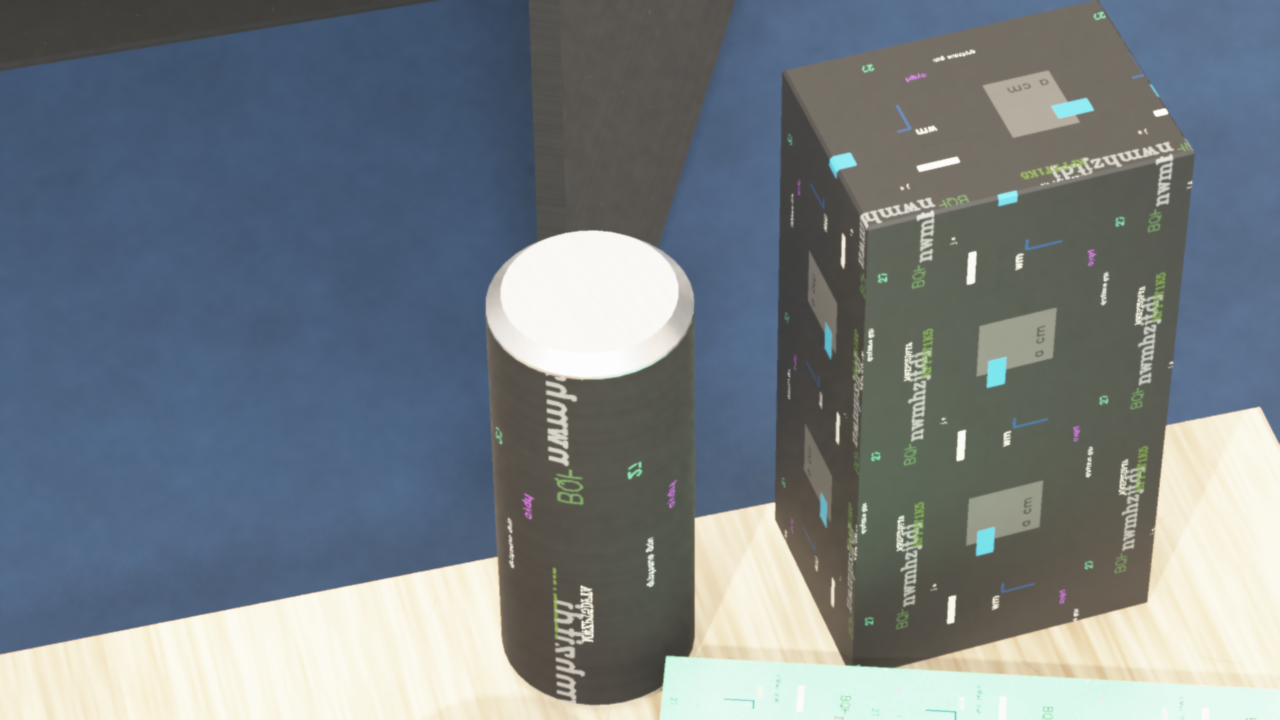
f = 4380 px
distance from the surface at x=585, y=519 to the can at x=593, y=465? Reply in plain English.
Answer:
The direct distance between the surface at x=585, y=519 and the can at x=593, y=465 works out to 0.020 m.
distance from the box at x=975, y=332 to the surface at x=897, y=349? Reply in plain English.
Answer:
The direct distance between the box at x=975, y=332 and the surface at x=897, y=349 works out to 0.021 m.
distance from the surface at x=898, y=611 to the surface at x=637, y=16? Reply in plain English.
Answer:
The direct distance between the surface at x=898, y=611 and the surface at x=637, y=16 works out to 0.998 m.
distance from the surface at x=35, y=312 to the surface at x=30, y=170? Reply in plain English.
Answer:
The direct distance between the surface at x=35, y=312 and the surface at x=30, y=170 works out to 0.111 m.
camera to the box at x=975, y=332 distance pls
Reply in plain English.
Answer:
Seen from the camera, the box at x=975, y=332 lies at a depth of 1.113 m.
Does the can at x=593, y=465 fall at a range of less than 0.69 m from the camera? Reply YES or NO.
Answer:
NO
